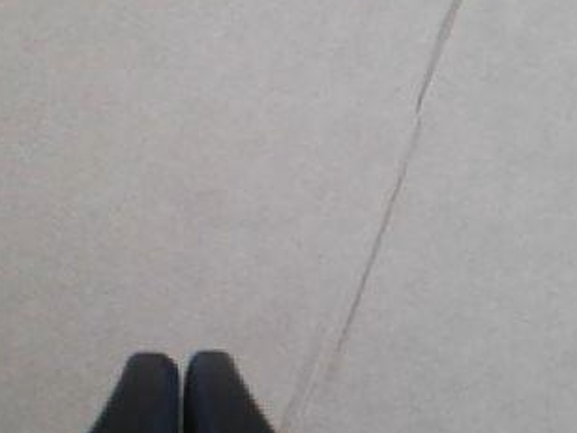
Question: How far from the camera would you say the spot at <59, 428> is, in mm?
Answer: Roughly 216 mm

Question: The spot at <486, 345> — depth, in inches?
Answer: Roughly 9.8 in

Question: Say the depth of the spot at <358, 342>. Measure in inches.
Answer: Roughly 9.4 in

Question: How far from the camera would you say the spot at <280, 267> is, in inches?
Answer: Roughly 9.3 in

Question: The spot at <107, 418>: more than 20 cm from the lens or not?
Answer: No

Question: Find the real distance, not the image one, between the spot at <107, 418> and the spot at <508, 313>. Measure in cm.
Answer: Roughly 17.2 cm

